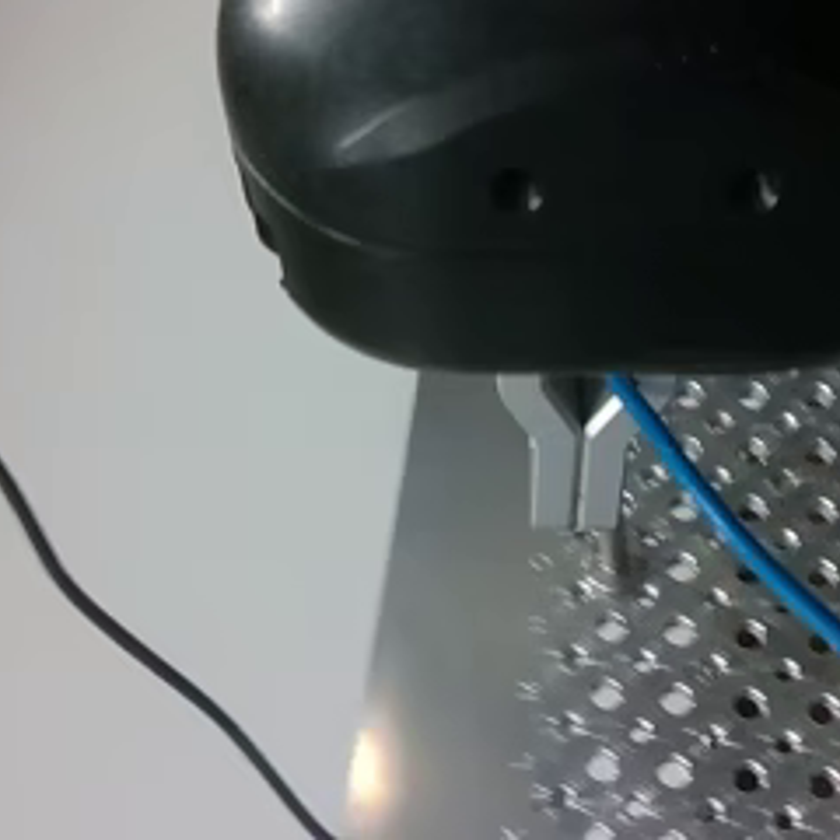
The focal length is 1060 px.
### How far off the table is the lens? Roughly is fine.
12 inches

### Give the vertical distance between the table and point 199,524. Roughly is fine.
0 inches

